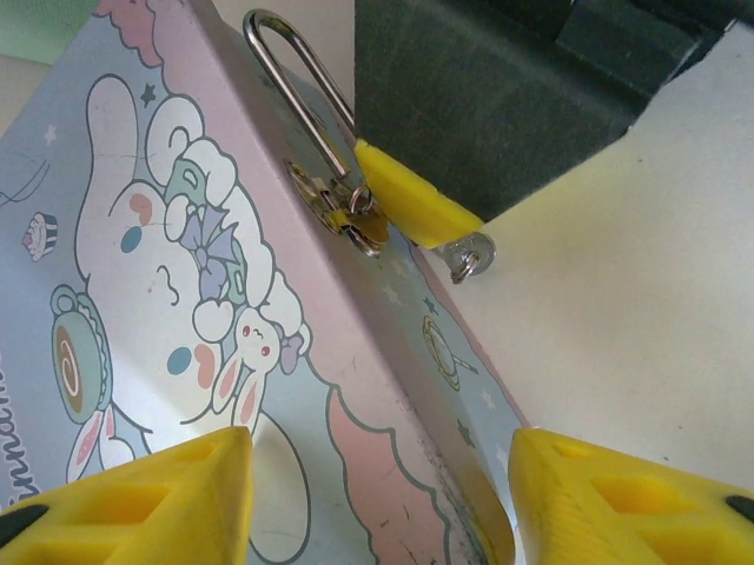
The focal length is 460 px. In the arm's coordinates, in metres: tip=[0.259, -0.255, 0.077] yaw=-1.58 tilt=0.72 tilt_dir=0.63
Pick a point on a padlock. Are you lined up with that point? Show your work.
Padlock: at (356, 223)
Spot straight below the gripper: (386, 451)
Offset right in the image ≈ -0.008 m
Offset up in the image ≈ 0.049 m
Image right, in the arm's axes = (cos(yaw), sin(yaw)) = (cos(-1.58), sin(-1.58)) = (-0.009, -1.000)
Image up, in the arm's axes = (-sin(yaw), cos(yaw)) = (1.000, -0.009)
Move = offset right * image right + offset up * image up = -0.008 * (-0.009, -1.000) + 0.049 * (1.000, -0.009) = (0.049, 0.008) m
Target = tip + move = (0.259, -0.255) + (0.049, 0.008) = (0.308, -0.247) m
Length of the move = sqrt(0.049^2 + 0.008^2) = 0.050 m
Lined up (within 0.02 m)? 0.050 >= 0.02, so no
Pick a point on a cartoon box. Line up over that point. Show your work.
Cartoon box: at (178, 296)
Spot straight below the gripper: (386, 451)
Offset right in the image ≈ -0.043 m
Offset up in the image ≈ 0.032 m
Image right, in the arm's axes = (cos(yaw), sin(yaw)) = (cos(-1.58), sin(-1.58)) = (-0.009, -1.000)
Image up, in the arm's axes = (-sin(yaw), cos(yaw)) = (1.000, -0.009)
Move = offset right * image right + offset up * image up = -0.043 * (-0.009, -1.000) + 0.032 * (1.000, -0.009) = (0.032, 0.043) m
Target = tip + move = (0.259, -0.255) + (0.032, 0.043) = (0.291, -0.212) m
Length of the move = sqrt(0.032^2 + 0.043^2) = 0.054 m
Already lined up (within 0.02 m)? 0.054 >= 0.02, so no
